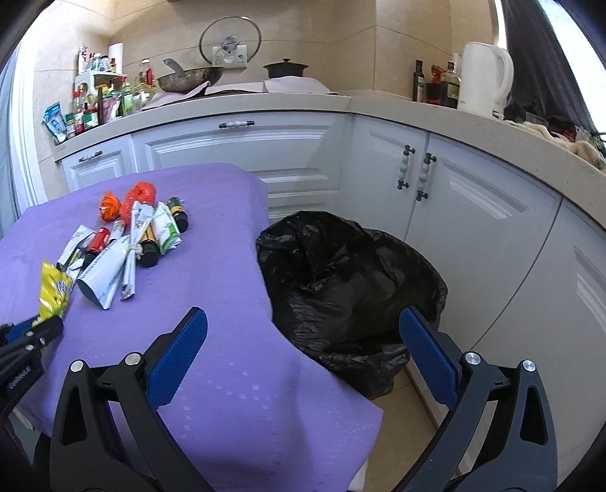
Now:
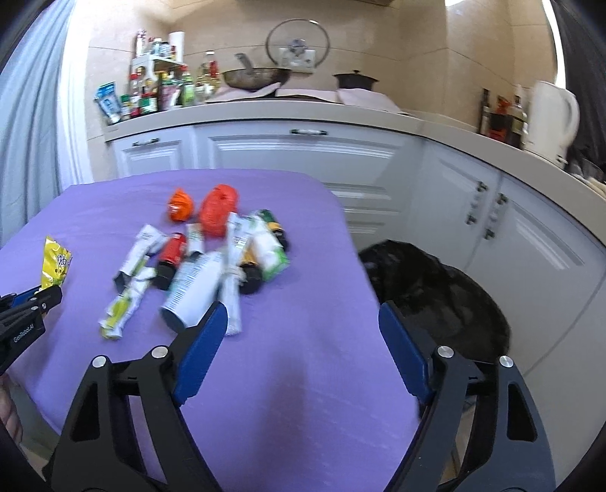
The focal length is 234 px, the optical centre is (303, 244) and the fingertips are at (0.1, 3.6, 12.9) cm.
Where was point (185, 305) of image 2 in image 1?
[94, 277]
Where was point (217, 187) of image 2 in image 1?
[136, 185]
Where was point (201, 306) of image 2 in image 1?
[108, 279]
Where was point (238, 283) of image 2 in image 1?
[135, 256]
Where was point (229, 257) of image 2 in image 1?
[132, 237]
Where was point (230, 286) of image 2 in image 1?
[129, 260]
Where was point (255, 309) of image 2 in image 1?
[151, 277]
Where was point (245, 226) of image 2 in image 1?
[149, 211]
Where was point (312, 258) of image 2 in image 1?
[206, 231]
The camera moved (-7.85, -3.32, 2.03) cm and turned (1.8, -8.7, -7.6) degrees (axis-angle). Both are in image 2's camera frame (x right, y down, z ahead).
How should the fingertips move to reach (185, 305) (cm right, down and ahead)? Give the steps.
Same point in image 1: (94, 277)
Lens distortion: too large to triangulate
Depth by eye ≈ 14.5 cm
Right of the camera ≈ -8.3 cm
Down from the camera ≈ 4.3 cm
From the fingertips = (right, down, depth) − fingertips = (-8.3, 4.3, 14.5) − (0.1, 3.6, 12.9) = (-8.4, 0.7, 1.6) cm
Would the fingertips close on that exact spot? no
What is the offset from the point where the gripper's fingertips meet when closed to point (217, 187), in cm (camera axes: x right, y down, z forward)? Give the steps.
Same point in image 1: (136, 185)
Lens distortion: too large to triangulate
Depth by eye ≈ 30.6 cm
Right of the camera ≈ -12.2 cm
Down from the camera ≈ -7.9 cm
From the fingertips = (right, down, depth) − fingertips = (-12.2, -7.9, 30.6) − (0.1, 3.6, 12.9) = (-12.3, -11.5, 17.7) cm
Would the fingertips close on that exact spot? no
